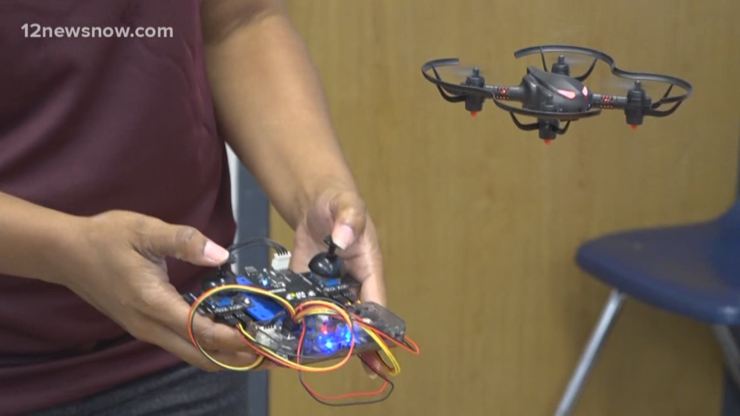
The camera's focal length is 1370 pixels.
* **longest side of the flying drone:** 170 millimeters
* **the handheld controller length estimate:** 152 millimeters
* **the handheld controller depth estimate:** 865 millimeters
